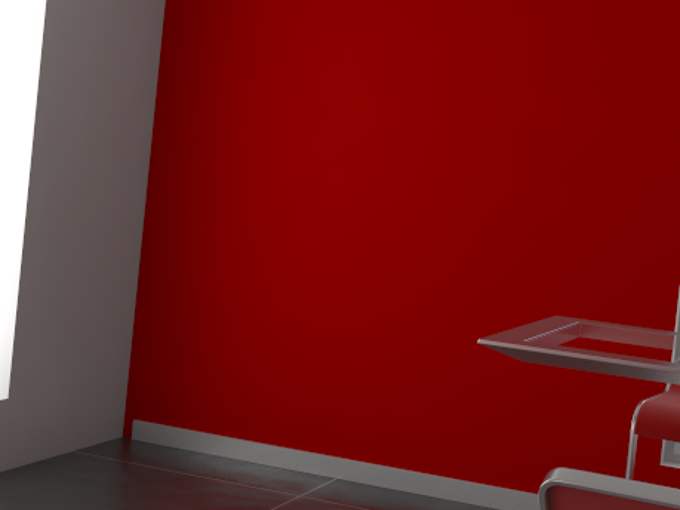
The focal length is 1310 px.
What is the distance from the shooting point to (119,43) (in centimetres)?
584

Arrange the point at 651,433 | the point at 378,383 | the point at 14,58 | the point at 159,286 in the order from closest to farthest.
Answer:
the point at 651,433
the point at 14,58
the point at 378,383
the point at 159,286

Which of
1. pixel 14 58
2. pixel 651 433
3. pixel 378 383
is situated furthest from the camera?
pixel 378 383

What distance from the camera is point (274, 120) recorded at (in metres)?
5.94

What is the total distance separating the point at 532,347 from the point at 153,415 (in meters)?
3.41

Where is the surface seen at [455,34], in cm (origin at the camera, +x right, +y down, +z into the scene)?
(50, -95, 559)

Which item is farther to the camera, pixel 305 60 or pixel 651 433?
pixel 305 60

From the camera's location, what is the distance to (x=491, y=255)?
556 centimetres

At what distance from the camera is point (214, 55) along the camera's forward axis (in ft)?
19.8

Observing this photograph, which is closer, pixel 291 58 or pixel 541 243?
pixel 541 243

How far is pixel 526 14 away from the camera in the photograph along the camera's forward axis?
17.9 feet

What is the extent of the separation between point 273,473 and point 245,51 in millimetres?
1895

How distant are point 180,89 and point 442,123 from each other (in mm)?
1292

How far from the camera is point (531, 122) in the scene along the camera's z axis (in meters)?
5.48

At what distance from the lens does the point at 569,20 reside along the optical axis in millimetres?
5399

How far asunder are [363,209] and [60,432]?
1627 mm

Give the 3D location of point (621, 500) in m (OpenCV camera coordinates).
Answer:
(0.53, 0.46, 2.47)

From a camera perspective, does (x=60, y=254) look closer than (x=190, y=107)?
Yes

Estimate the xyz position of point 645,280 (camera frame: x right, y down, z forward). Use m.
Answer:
(1.25, 0.11, 5.31)

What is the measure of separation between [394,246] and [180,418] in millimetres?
1329

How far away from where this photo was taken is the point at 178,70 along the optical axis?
6122 millimetres

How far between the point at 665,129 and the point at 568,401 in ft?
3.91

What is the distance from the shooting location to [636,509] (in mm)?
2461
